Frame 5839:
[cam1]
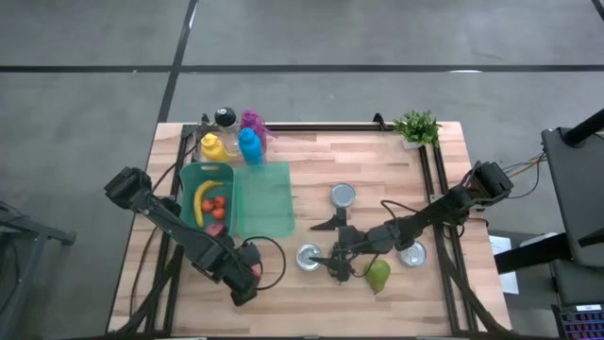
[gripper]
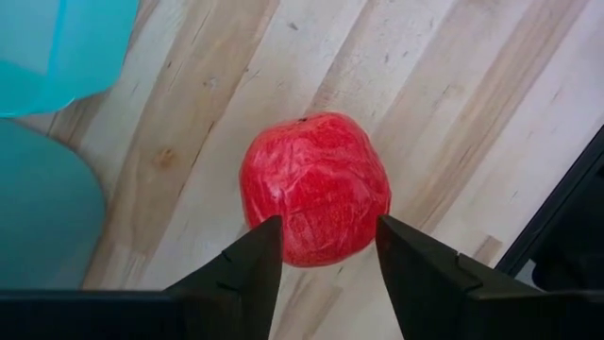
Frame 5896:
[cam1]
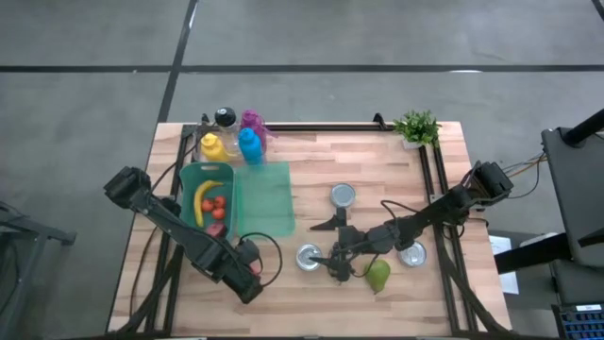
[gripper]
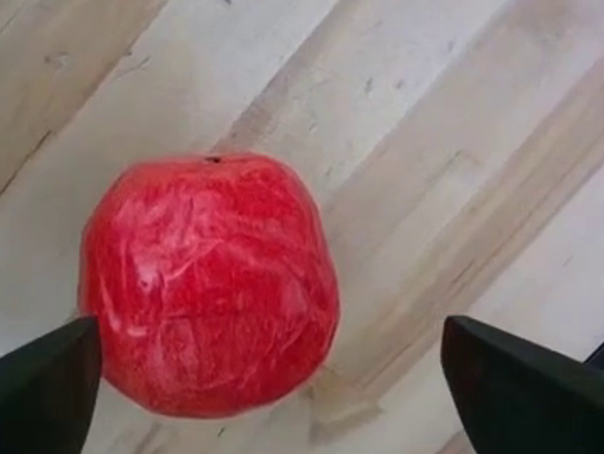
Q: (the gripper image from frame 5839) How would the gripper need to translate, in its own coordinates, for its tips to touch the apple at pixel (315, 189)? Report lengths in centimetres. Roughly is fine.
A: left by 1 cm, up by 0 cm, forward by 2 cm
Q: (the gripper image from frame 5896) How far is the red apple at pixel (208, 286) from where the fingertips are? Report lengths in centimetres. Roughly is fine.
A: about 3 cm
